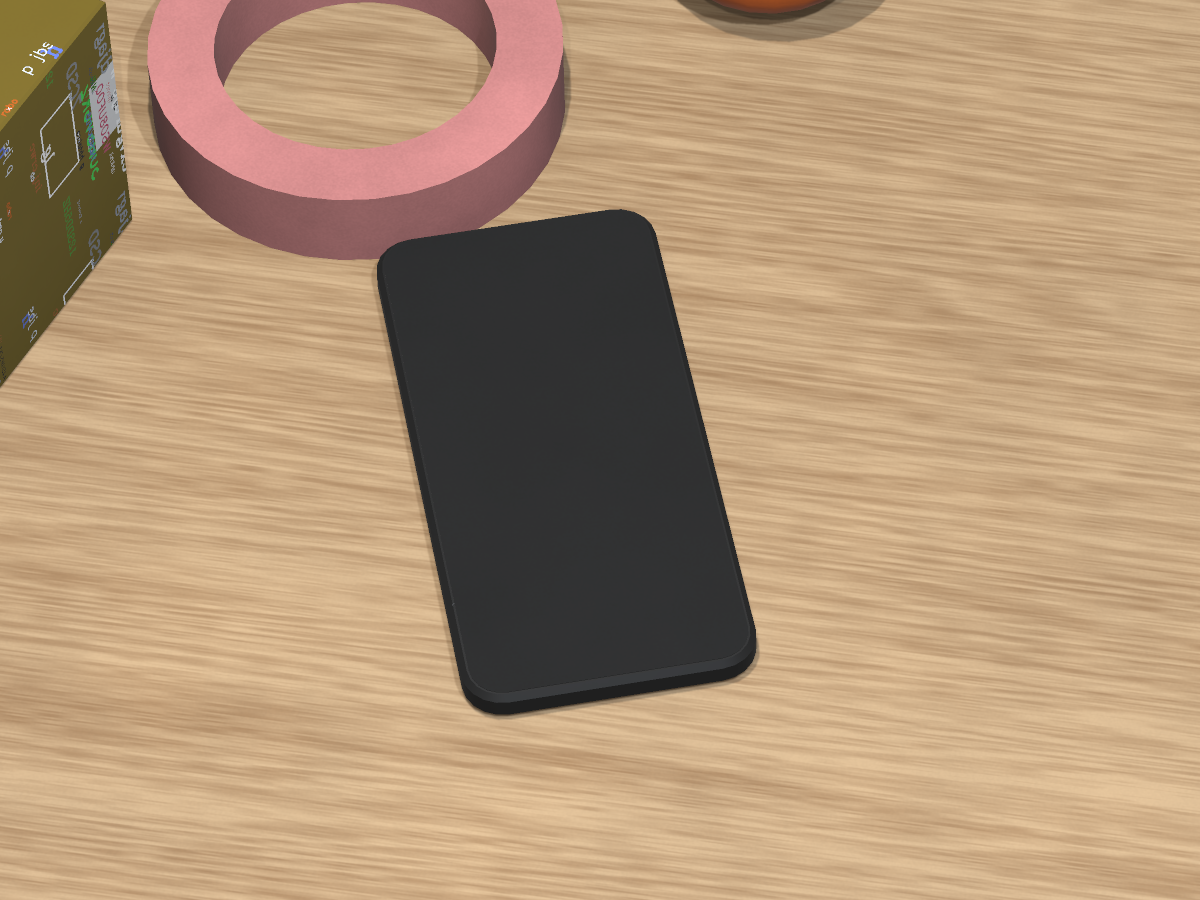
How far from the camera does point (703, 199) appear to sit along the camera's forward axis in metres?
1.505

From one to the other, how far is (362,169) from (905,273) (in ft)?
0.479

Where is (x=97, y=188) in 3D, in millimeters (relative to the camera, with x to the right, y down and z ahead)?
(-132, -69, 1475)

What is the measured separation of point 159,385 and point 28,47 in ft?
0.325

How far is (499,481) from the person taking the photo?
1435 millimetres

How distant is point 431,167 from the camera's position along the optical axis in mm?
1481

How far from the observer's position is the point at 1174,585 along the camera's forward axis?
55.93 inches

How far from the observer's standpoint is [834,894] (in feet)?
4.473

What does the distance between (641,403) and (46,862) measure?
0.200 m

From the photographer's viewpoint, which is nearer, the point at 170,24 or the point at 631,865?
the point at 631,865

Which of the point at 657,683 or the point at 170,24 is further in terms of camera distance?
the point at 170,24

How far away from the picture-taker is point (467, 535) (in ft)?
4.672

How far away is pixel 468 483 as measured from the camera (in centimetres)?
143.4

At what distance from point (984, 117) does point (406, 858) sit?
0.285 meters

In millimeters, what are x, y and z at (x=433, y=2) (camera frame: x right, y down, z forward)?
(-46, -123, 1544)

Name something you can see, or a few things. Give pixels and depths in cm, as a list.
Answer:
- phone (563,463): 143.8 cm

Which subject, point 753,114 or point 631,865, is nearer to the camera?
point 631,865

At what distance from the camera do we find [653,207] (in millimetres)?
1503
